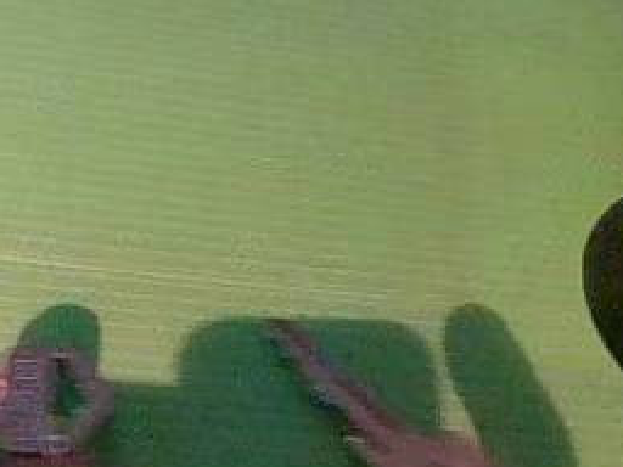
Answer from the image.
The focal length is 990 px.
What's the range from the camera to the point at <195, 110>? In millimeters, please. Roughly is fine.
200 mm or so.
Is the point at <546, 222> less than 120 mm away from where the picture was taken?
no
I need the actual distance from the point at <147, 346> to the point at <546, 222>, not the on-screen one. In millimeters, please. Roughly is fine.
Looks like 92 mm.
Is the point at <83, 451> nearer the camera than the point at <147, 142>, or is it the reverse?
The point at <83, 451>, I think.
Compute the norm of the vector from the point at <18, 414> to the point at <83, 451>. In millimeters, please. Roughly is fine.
approx 13 mm
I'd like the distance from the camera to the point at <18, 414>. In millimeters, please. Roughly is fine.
It's roughly 162 mm from the lens.
